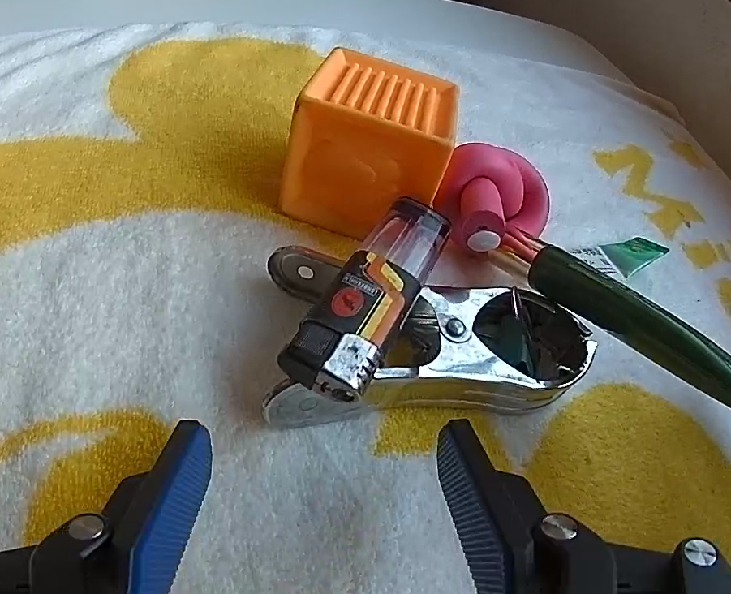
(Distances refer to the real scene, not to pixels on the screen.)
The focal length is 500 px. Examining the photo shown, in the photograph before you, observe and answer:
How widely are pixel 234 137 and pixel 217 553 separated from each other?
0.563 feet

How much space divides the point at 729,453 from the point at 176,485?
8.61 inches

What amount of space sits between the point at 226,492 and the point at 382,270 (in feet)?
0.245

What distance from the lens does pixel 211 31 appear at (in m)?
0.276

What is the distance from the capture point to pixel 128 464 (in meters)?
0.117

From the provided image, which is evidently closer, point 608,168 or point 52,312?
point 52,312

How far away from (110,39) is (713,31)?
0.556 metres

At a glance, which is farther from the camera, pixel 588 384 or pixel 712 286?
pixel 712 286

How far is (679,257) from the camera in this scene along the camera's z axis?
24.9cm

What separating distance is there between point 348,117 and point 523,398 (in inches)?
4.15

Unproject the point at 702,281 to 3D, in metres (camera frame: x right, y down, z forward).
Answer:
(0.196, -0.009, 0.242)

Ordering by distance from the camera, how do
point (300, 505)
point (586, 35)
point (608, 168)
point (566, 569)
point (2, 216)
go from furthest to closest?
point (586, 35)
point (608, 168)
point (2, 216)
point (300, 505)
point (566, 569)

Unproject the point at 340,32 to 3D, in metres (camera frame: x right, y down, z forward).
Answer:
(-0.015, -0.184, 0.313)

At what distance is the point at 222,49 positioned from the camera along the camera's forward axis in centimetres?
26.3

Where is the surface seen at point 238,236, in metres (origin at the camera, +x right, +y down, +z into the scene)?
(-0.046, -0.022, 0.175)

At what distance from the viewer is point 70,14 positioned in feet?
0.891

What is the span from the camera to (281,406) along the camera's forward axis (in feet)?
0.417

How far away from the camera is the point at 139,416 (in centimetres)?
12.5

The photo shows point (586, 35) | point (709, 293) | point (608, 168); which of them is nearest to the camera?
point (709, 293)

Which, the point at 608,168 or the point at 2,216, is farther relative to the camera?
the point at 608,168

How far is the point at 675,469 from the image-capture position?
0.521 feet

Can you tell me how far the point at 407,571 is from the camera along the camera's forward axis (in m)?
0.118

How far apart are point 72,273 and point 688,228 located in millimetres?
336
